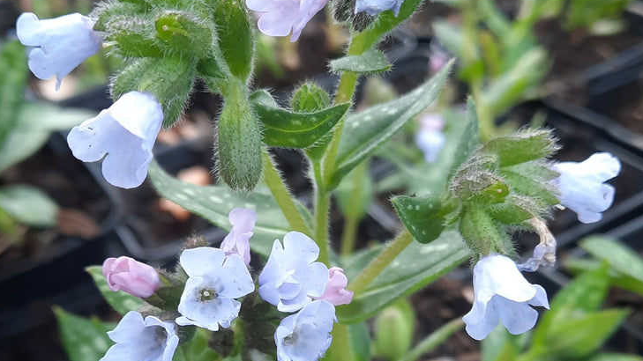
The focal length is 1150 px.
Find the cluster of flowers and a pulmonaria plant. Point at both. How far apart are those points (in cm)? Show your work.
Cluster of flowers: pixel (223, 307), depth: about 25.5 cm
Pulmonaria plant: pixel (279, 262), depth: about 26.0 cm
Offset in the image plane: about 1.6 cm
Depth offset = 26.0 - 25.5 = 0.5 cm
Total distance = sqrt(offset in the image plane^2 + depth offset^2) = sqrt(1.6^2 + 0.5^2) = 1.7 cm
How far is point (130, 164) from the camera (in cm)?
25.6
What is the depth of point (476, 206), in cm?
27.7
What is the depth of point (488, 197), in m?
0.273
